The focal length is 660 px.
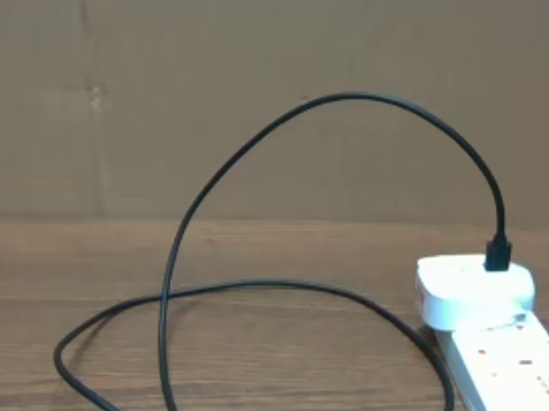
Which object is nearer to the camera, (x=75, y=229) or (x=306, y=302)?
(x=306, y=302)

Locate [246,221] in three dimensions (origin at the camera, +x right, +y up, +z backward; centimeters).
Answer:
(-2.7, -1.6, -62.4)

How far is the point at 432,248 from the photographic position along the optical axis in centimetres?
57.5

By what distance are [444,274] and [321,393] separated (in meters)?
0.110

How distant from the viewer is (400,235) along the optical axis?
0.597 meters

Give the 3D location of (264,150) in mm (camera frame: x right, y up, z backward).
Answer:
(-10, 49, -607)

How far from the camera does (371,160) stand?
0.607 m

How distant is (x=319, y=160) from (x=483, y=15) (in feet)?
0.594

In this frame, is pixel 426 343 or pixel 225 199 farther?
pixel 225 199

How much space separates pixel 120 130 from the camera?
0.604 m

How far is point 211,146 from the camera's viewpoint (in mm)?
607

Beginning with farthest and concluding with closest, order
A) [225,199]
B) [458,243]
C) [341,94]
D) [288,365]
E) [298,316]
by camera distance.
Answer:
[225,199], [458,243], [341,94], [298,316], [288,365]

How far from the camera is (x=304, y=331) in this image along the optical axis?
455 millimetres

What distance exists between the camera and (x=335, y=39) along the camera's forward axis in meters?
0.568

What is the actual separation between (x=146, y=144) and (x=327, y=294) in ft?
0.748

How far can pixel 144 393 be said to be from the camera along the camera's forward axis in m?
0.390

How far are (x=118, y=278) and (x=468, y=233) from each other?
31.2cm

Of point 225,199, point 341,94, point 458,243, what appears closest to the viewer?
point 341,94

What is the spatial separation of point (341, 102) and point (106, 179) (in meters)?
0.231

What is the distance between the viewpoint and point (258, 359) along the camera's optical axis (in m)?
0.424

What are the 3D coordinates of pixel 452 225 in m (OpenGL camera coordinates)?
(0.164, -0.020, -0.616)

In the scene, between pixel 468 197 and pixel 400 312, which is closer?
pixel 400 312

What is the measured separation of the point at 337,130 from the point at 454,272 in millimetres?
215
